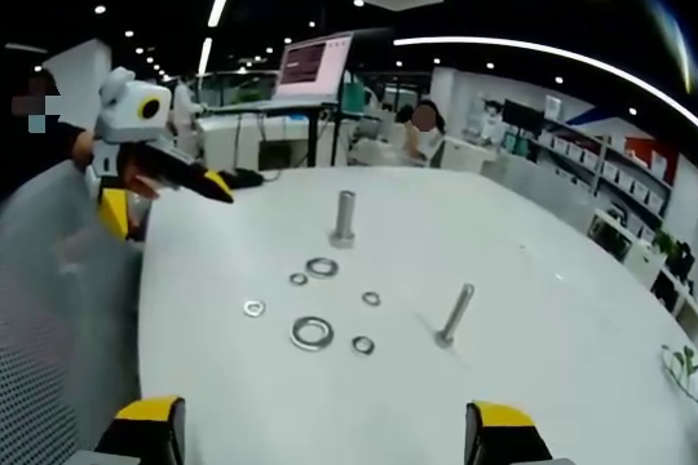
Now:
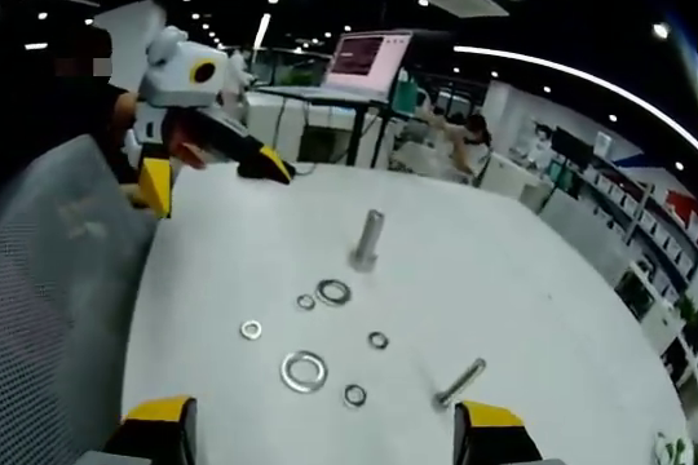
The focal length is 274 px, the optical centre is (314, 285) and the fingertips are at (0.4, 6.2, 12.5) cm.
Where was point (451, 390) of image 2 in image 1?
[449, 324]
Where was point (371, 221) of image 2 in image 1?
[344, 202]
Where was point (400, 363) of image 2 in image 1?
[396, 313]
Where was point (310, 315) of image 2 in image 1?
[305, 288]
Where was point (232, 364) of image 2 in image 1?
[243, 337]
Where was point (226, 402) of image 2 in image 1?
[244, 370]
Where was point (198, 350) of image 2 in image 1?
[208, 332]
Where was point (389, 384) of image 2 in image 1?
[391, 332]
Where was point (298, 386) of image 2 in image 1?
[308, 346]
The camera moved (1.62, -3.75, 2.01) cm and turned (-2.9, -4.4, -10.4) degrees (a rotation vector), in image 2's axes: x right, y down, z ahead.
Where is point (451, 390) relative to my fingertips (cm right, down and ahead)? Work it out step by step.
In image 1: (449, 324)
Lens distortion: too large to triangulate
Estimated depth ~ 17.9 cm
Right of the camera ~ 10.5 cm
Down from the camera ~ 8.0 cm
From the fingertips = (right, down, depth) - fingertips = (10.5, 8.0, 17.9) - (0.4, 6.2, 12.5) = (10.1, 1.8, 5.4) cm
If I closed now, would that point be between the fingertips? no
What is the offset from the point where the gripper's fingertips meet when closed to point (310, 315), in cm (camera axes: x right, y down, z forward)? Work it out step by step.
In image 1: (305, 288)
Lens distortion: small
With the camera's turn undone = (305, 288) rotated by (2.9, 4.4, 10.4) degrees = (327, 274)
Disparity in y = 274 - 315 = -41 px
Pixels from centre = 274 - 285 = -11 px
Depth = (focal length * move down - pixels from centre * move ahead) / disparity = (274 * (-3.75) - (-11) * 2.01) / (-41) = (-1027.5 - (-22.11)) / (-41) = -1005.39 / (-41) = 24.5 cm
Right of the camera = (x - centre x) * depth / focal length = (310 - 314) * 24.5 / 274 = -0.4 cm
Down from the camera = (y - centre y) * depth / focal length = (315 - 285) * 24.5 / 274 = 2.7 cm
From the fingertips = (right, down, depth) - fingertips = (-0.4, 2.7, 24.5) - (0.4, 6.2, 12.5) = (-0.8, -3.5, 12.0) cm
If I closed now, would that point be between the fingertips? no
